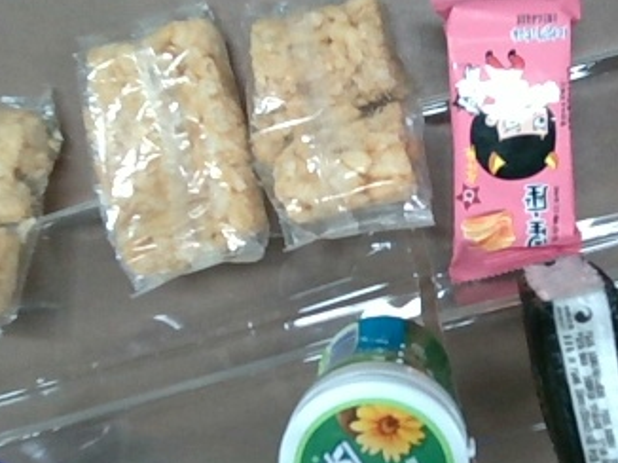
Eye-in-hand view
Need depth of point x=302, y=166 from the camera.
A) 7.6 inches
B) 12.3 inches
B) 12.3 inches
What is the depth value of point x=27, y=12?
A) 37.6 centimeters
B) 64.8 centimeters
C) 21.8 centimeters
A) 37.6 centimeters
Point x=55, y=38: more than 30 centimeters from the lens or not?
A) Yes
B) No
A) Yes
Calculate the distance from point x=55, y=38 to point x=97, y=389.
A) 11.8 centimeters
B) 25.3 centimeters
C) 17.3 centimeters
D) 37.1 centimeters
C) 17.3 centimeters
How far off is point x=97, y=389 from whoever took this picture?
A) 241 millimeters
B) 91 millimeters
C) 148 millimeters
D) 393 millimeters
D) 393 millimeters
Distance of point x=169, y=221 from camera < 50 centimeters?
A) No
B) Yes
B) Yes
